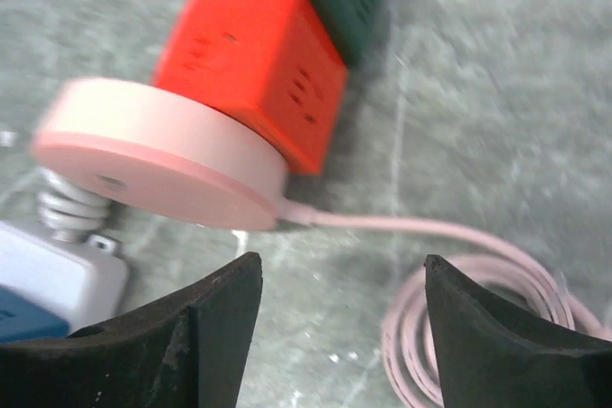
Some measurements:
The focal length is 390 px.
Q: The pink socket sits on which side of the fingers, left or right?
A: Left!
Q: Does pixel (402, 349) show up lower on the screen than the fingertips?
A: Yes.
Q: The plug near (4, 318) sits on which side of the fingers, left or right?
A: Left!
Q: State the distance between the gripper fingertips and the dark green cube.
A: roughly 106mm
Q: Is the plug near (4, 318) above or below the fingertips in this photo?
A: The plug near (4, 318) appears below the fingertips in the photo.
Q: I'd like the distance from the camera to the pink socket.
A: It's about 136mm away.
